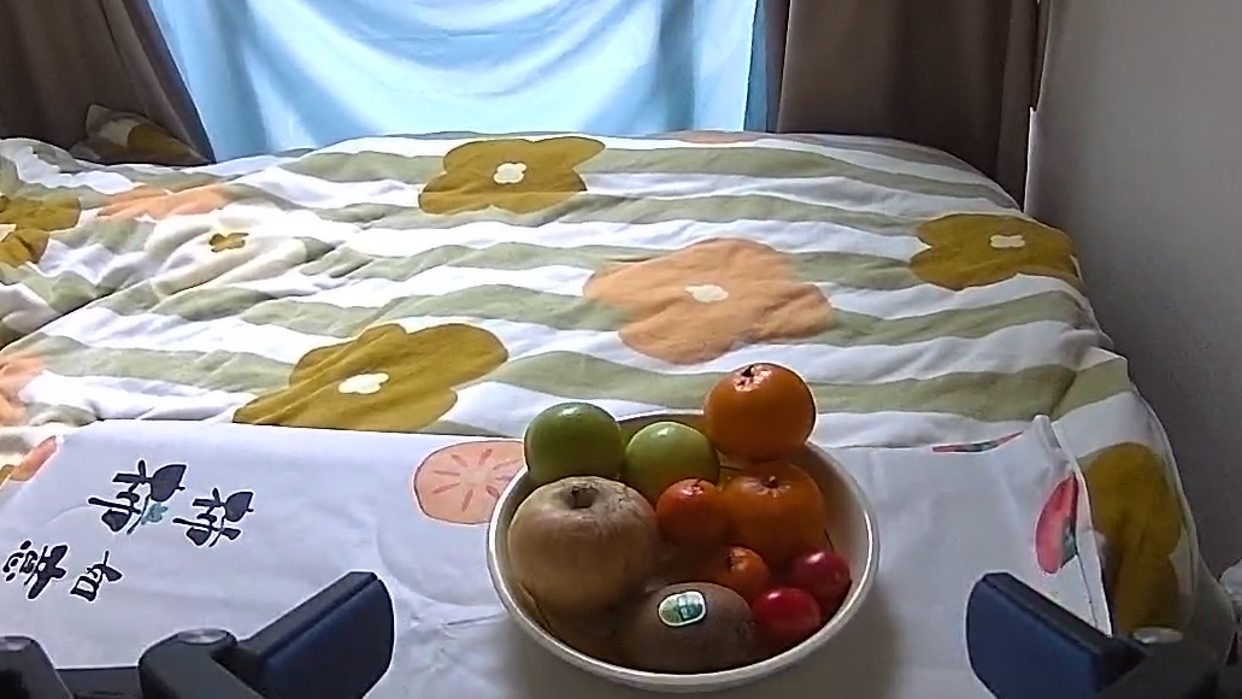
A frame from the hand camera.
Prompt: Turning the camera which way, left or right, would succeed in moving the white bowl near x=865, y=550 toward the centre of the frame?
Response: Right

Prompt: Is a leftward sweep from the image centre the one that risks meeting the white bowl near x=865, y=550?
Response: No

